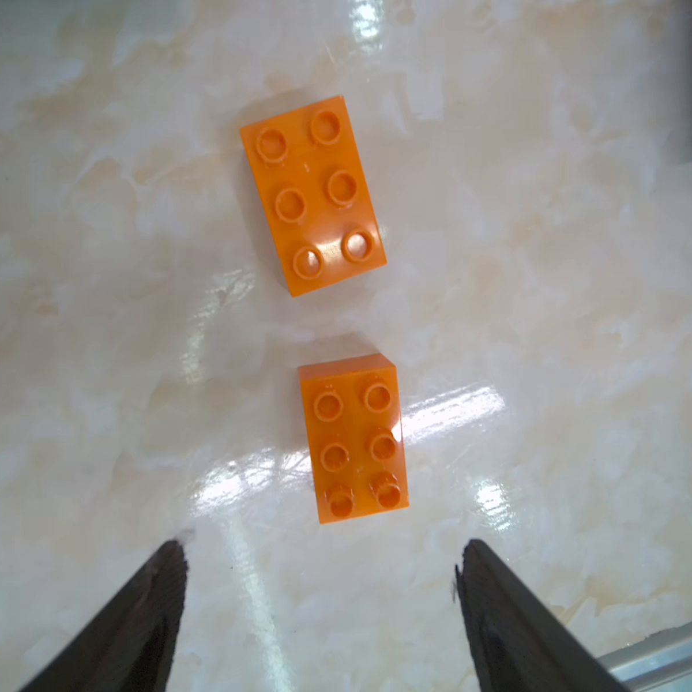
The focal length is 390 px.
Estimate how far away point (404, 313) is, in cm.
14.3
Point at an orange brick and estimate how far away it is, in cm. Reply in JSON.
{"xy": [301, 147], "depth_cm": 11.3}
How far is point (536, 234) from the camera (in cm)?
14.3
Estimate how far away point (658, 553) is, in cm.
17.3
